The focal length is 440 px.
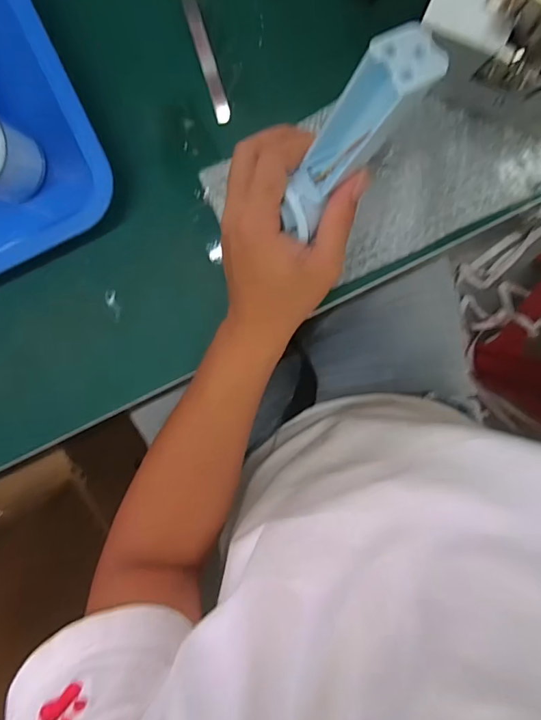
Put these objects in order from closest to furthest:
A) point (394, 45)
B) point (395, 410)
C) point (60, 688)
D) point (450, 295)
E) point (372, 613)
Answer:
point (394, 45)
point (372, 613)
point (60, 688)
point (395, 410)
point (450, 295)

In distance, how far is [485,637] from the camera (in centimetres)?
20.3

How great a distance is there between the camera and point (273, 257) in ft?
0.881

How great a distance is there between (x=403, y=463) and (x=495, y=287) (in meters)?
0.887

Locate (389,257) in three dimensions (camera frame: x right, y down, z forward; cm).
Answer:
(8.9, -7.8, 32.8)

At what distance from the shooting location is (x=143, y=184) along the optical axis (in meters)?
0.337

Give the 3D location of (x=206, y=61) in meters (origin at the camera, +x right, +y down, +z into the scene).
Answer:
(-0.046, -0.220, 0.307)

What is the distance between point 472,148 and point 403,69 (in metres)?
0.170

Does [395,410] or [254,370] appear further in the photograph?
[395,410]

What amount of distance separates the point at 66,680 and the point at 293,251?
0.926 feet

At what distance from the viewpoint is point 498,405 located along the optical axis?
1.088 metres

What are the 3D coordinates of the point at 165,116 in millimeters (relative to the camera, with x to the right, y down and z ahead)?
(-79, -185, 319)

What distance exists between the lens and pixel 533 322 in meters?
0.922

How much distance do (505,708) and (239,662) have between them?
109 mm

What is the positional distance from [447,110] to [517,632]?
0.317 m

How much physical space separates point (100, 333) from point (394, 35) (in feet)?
1.014

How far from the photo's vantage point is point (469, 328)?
1.039 metres

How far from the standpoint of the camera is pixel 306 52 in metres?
0.302

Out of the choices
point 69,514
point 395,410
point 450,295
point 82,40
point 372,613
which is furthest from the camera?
point 69,514

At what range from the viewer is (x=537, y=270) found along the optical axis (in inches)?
40.65

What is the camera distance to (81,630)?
0.947ft

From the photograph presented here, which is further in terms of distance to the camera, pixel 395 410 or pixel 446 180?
pixel 395 410

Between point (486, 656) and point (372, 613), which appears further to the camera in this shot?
point (372, 613)
